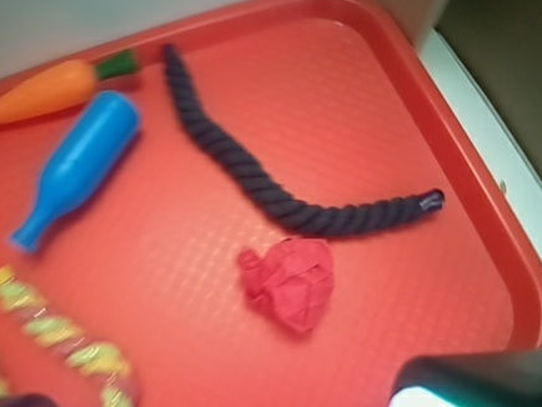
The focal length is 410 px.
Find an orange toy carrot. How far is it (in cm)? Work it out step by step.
Position in the image: (68, 84)
Edge pixels: (44, 70), (57, 110)
Size in the image = √((57 − 44)² + (110 − 70)²) = 42 px
Physical size ≈ 2.8 cm
Distance from the camera = focal length × physical size ÷ size in the image = 410 × 2.8 ÷ 42 = 27.3 cm
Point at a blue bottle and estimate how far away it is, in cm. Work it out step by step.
Position in the image: (88, 154)
Edge pixels: (20, 248), (126, 100)
Size in the image = √((126 − 20)² + (248 − 100)²) = 182 px
Physical size ≈ 11.3 cm
Distance from the camera = focal length × physical size ÷ size in the image = 410 × 11.3 ÷ 182 = 25.5 cm
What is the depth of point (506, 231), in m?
0.24
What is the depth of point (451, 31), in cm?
29.4
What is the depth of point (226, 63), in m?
0.30
